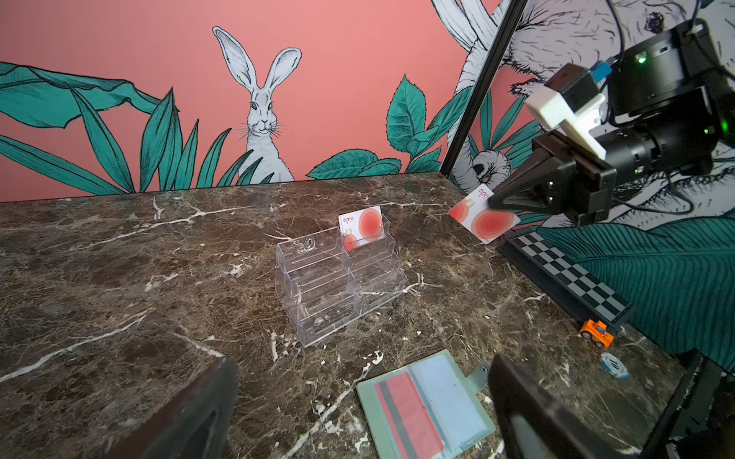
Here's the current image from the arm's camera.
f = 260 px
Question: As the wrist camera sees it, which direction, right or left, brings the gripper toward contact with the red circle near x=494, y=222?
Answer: Right

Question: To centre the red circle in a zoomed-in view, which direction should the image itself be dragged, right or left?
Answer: Left

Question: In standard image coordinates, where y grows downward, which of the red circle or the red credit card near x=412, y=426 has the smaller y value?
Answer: The red circle

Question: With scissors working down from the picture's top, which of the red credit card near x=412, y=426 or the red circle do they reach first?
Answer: The red circle

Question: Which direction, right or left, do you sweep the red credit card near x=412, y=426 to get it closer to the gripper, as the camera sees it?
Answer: Left

